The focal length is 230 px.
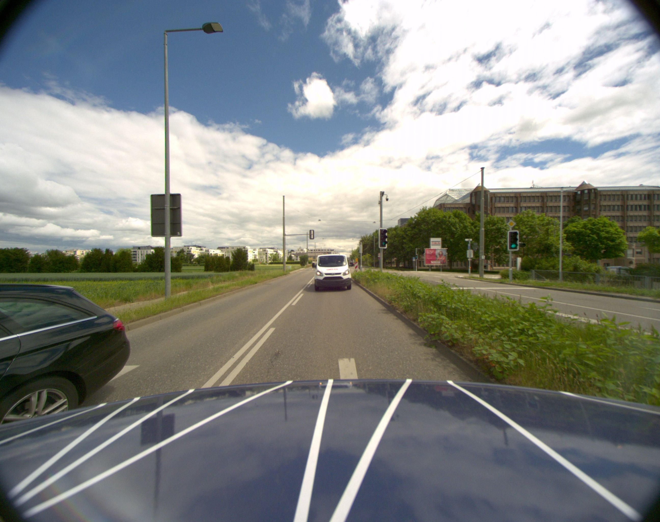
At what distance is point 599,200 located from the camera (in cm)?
6606

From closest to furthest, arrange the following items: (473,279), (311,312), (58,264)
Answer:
(311,312)
(473,279)
(58,264)

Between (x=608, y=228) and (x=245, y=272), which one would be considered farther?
(x=608, y=228)

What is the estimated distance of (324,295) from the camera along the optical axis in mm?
11238

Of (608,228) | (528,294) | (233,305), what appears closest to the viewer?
(233,305)

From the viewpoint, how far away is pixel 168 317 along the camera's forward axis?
6819 mm

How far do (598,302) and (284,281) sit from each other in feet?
59.5

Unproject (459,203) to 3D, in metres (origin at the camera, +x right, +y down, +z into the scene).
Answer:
(37.37, -17.62, 67.43)

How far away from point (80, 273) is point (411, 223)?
65.8 m

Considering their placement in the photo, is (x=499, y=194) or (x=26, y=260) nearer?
(x=26, y=260)

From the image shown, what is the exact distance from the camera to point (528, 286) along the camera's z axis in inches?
534

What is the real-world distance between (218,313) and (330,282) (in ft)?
19.1

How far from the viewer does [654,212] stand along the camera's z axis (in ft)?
215

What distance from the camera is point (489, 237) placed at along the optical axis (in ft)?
130

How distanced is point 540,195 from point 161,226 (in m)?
90.1

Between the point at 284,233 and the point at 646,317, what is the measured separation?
101 ft

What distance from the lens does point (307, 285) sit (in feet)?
54.4

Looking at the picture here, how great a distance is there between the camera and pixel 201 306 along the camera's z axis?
8.54 m

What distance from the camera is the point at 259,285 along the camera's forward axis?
1550cm

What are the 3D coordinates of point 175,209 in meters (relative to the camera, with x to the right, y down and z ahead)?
(-5.81, -2.00, 8.64)

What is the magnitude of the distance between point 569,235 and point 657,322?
51.6 m

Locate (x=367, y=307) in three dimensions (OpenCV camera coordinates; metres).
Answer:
(1.29, 1.54, 8.22)

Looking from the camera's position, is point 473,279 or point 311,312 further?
point 473,279
